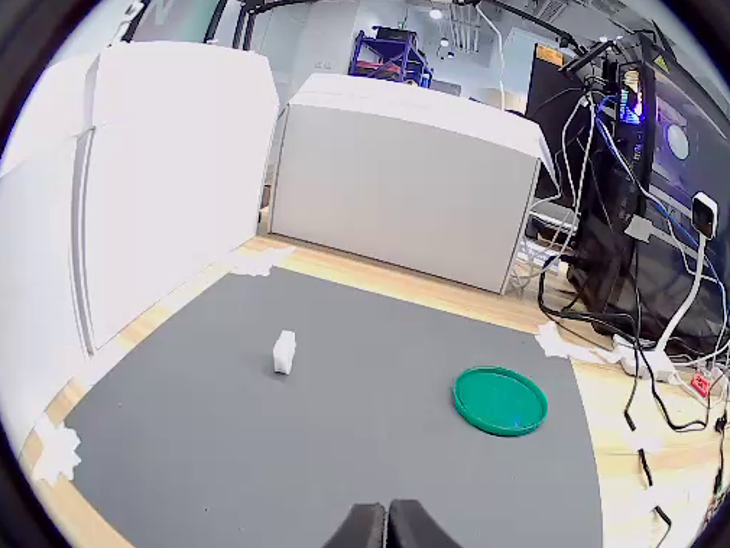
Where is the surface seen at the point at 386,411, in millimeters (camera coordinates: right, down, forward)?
(15, 100, 286)

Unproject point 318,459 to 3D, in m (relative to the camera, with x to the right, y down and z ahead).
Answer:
(-0.030, 0.116, 0.232)

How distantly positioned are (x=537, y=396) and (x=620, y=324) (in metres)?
0.247

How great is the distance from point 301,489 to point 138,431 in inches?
4.68

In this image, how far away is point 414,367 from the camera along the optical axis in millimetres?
343

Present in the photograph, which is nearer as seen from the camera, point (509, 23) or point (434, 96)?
point (434, 96)

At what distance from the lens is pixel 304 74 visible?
13.922ft

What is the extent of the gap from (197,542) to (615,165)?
0.640 meters

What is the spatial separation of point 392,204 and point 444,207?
2.62 inches

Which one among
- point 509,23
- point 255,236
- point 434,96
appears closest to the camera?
point 434,96

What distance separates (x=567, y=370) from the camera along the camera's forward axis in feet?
1.215

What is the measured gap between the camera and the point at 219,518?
167mm

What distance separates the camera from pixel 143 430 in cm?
20.9

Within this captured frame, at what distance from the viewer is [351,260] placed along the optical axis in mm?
543

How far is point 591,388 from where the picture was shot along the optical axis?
1.125 ft

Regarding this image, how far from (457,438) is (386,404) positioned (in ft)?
0.198

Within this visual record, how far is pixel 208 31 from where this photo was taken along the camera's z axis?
7.679ft

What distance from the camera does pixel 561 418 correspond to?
0.970 ft

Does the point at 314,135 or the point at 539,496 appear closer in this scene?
the point at 539,496

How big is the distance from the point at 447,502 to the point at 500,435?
0.084 metres

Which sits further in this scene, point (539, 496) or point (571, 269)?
point (571, 269)

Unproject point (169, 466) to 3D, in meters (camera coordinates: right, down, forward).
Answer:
(-0.123, 0.117, 0.191)

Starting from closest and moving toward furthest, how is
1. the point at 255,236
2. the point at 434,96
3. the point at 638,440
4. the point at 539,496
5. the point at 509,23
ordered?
the point at 539,496 < the point at 638,440 < the point at 434,96 < the point at 255,236 < the point at 509,23
